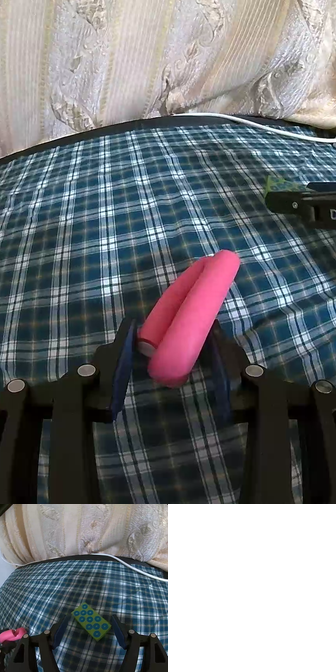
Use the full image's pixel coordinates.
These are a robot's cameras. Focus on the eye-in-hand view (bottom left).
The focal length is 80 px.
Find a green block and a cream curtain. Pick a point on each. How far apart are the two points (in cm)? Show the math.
Green block: pixel (91, 621), depth ≈ 11.0 cm
Cream curtain: pixel (89, 530), depth ≈ 19.0 cm
Offset in the image plane ≈ 24.3 cm
Depth offset = 19.0 − 11.0 = 8.0 cm
Straight-line distance = √(offset in the image plane² + depth offset²) = √(24.3² + 8.0²) = 25.6 cm
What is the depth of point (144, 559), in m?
0.19
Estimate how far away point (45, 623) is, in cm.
12.8
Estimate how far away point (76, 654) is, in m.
0.09
